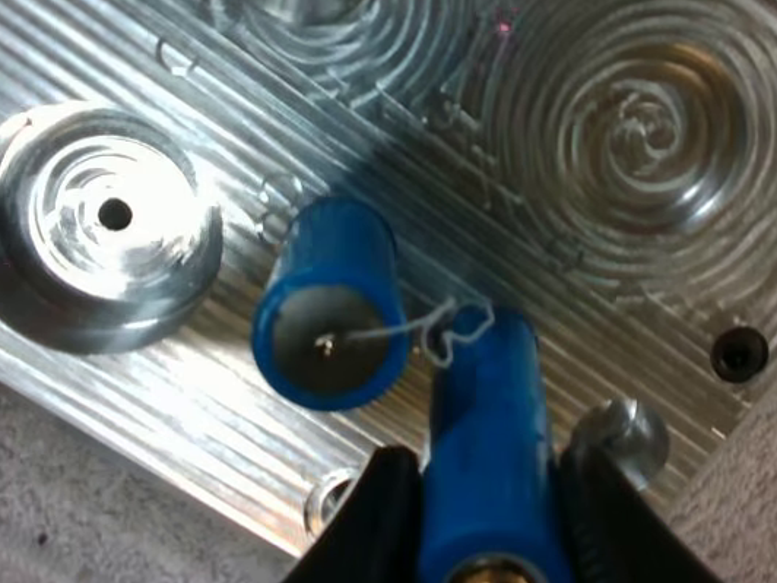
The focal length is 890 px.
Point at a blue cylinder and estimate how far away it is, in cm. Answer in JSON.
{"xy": [333, 281], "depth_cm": 10.3}
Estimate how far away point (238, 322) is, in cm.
15.3
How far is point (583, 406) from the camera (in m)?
0.161
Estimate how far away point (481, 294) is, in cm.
15.5
